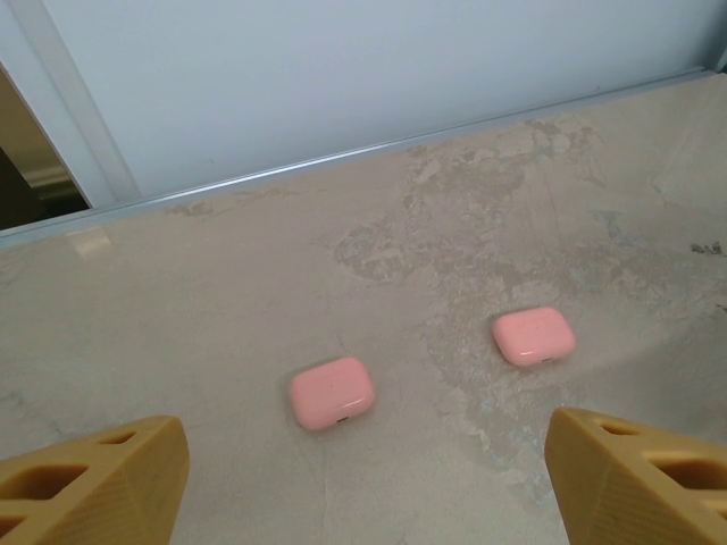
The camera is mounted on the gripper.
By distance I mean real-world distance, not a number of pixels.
what is distance between pixel 245,259 and pixel 49,277
No need to be exact. Tell me briefly. I get 20 cm.
Depth to pixel 181,254, please. No need to be exact. Tell me briefly. Close to 45 cm.
Estimate the camera's range to pixel 244,382. No need to be exact. Tell me briefly. 35 cm from the camera.
Find the distance between pixel 295,439 and the camera. No need to be exact. Tell me briefly. It's about 32 cm away.
how far away is pixel 245,259 from the camera in this shot
No need to be exact. Tell me briefly. Looks like 44 cm.
